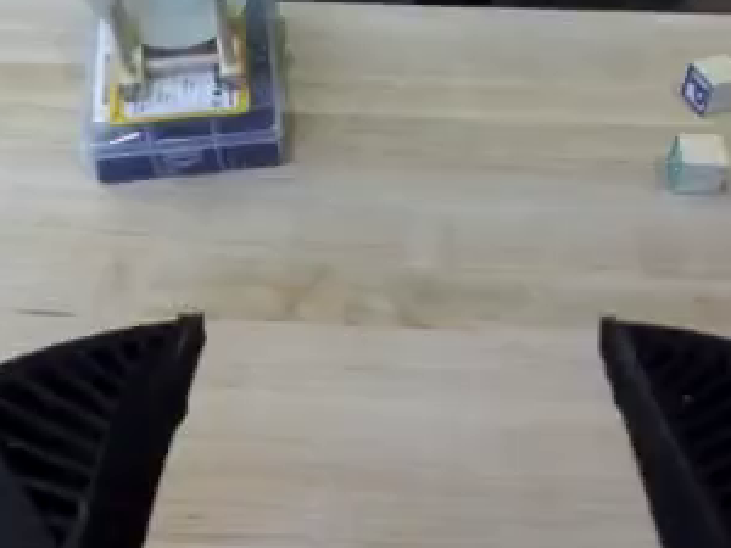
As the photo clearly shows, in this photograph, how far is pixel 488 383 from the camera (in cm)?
51.3

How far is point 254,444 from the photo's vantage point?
495 millimetres

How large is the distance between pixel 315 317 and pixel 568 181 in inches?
7.92

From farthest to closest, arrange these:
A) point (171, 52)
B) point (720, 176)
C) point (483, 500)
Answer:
point (171, 52), point (720, 176), point (483, 500)

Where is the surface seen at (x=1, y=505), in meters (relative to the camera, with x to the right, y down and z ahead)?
(-0.048, 0.031, 0.121)

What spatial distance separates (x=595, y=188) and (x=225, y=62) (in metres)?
0.267

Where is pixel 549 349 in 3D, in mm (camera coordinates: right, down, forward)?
(109, 45, 525)

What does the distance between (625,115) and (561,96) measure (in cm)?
4.8

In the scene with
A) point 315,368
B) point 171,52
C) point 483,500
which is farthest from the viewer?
point 171,52

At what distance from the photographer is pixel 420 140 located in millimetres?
631

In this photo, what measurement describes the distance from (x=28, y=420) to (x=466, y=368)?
0.395 metres

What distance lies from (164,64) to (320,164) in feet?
0.426

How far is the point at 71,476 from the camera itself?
0.436 ft

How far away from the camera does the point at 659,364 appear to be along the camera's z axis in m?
0.158

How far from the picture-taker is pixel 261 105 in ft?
1.995

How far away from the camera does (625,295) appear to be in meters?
0.546

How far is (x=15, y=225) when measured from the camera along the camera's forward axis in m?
0.595

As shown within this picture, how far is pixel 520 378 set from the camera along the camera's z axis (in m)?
0.515

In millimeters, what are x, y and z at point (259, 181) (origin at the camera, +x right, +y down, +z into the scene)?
(-72, -64, 613)

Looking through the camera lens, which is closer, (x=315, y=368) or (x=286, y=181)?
(x=315, y=368)

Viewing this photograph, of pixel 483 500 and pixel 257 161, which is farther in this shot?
pixel 257 161

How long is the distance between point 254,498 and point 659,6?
6.351 ft

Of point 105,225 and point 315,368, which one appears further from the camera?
point 105,225
